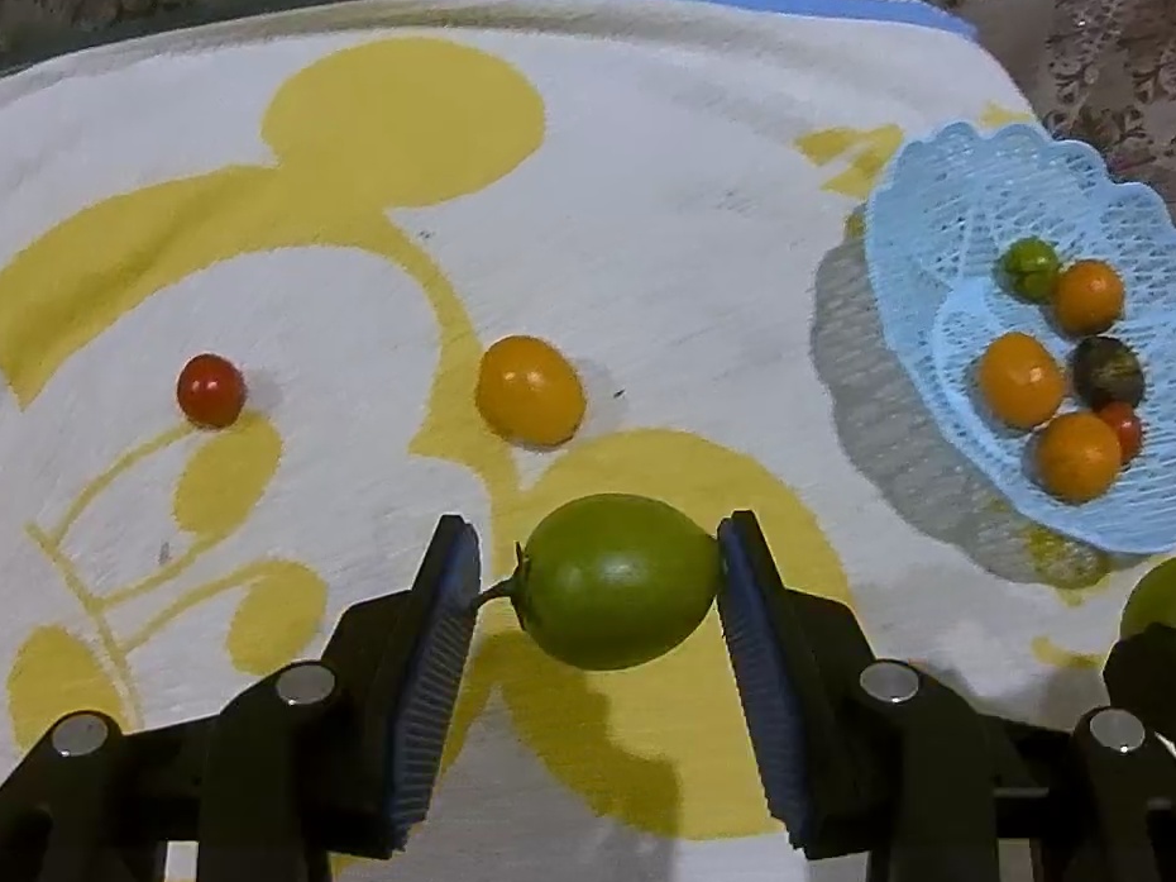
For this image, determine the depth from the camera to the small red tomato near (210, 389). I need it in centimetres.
27.9 cm

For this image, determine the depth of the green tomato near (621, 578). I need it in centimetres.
10.8 cm

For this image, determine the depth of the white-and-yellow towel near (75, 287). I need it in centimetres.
31.0 cm

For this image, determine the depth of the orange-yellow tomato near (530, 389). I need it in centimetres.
28.2 cm

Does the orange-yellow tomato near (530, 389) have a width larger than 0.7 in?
Yes

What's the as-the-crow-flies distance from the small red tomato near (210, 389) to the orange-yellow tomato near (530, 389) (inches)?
5.0 in

